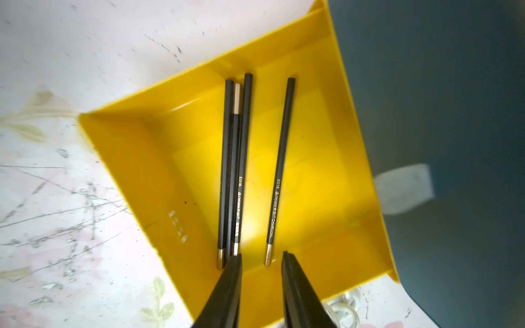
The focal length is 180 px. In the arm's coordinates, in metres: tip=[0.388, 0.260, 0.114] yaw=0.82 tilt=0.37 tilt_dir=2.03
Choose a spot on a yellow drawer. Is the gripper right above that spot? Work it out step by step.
Yellow drawer: pixel (136, 159)
Going straight down, the gripper lands at: (248, 201)
Offset right in the picture ≈ -0.085 m
Offset up in the picture ≈ 0.047 m
Picture right, in the arm's axes = (cos(yaw), sin(yaw)) = (cos(0.82), sin(0.82)) = (0.682, 0.731)
Picture up, in the arm's axes = (-sin(yaw), cos(yaw)) = (-0.731, 0.682)
Move = offset right × picture right + offset up × picture up = -0.085 × (0.682, 0.731) + 0.047 × (-0.731, 0.682) = (-0.092, -0.030) m
New position = tip + move = (0.388, 0.260) + (-0.092, -0.030) = (0.296, 0.230) m
Length of the move = √((-0.092)² + (-0.030)²) = 0.097 m
Lined up (within 0.02 m)? 0.097 ≥ 0.02, so no
